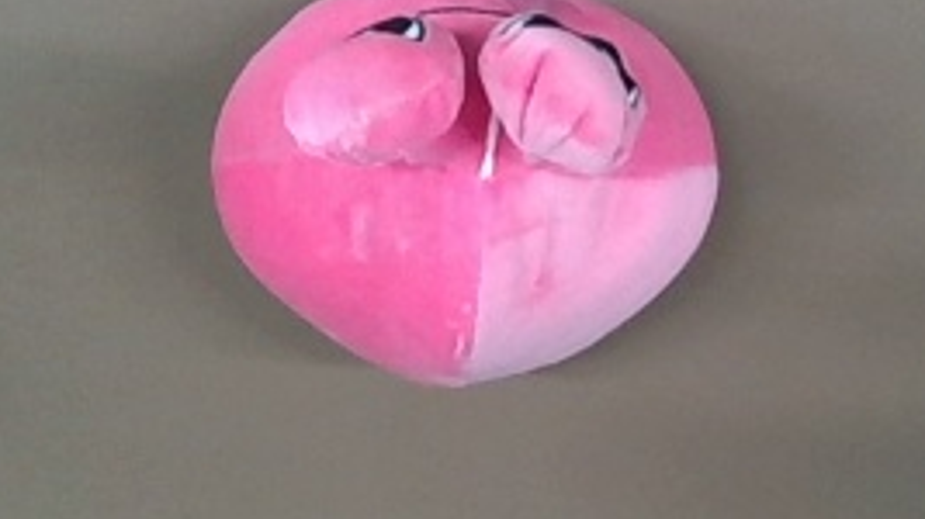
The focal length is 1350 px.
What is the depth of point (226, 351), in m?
0.588
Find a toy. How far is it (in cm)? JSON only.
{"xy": [459, 160], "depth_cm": 43.7}
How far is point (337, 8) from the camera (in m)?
0.493
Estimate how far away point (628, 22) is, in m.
0.528
